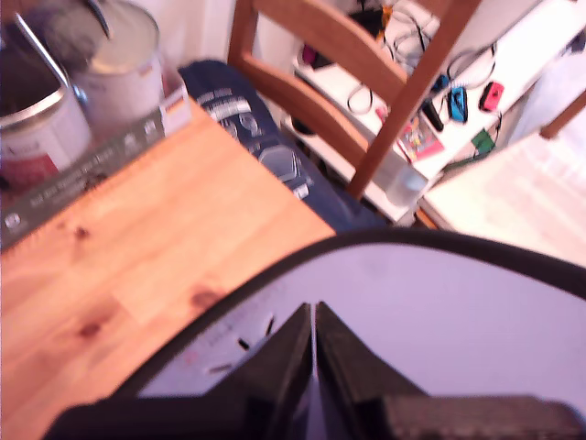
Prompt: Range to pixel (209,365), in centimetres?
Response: About 22.1 cm.

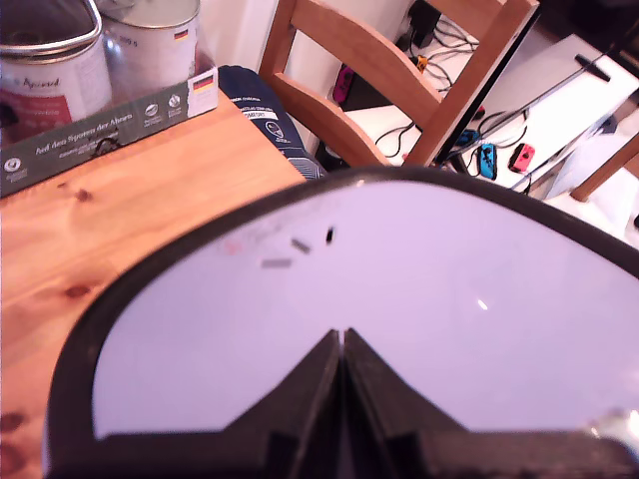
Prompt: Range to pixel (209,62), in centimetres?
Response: About 48.6 cm.

